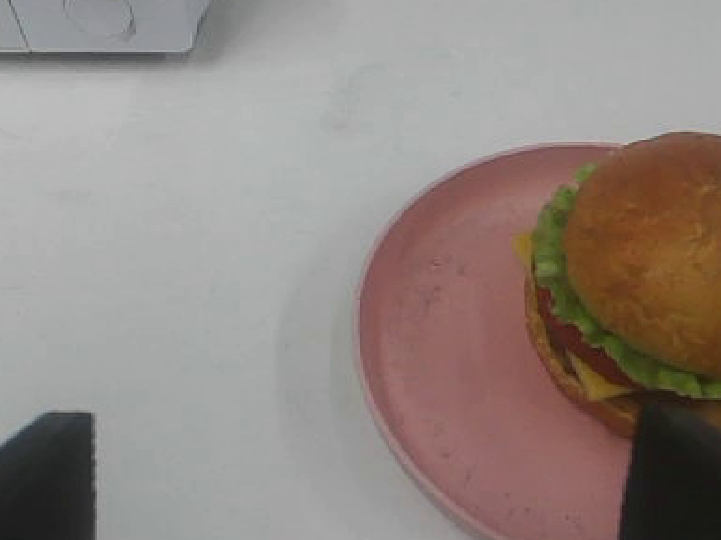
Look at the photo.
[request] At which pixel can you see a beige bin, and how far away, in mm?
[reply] No beige bin in view, so I can't say.
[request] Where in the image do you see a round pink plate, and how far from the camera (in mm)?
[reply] [453, 364], 403 mm
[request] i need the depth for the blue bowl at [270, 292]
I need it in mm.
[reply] I can't find the blue bowl in this picture.
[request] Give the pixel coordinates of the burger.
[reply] [695, 278]
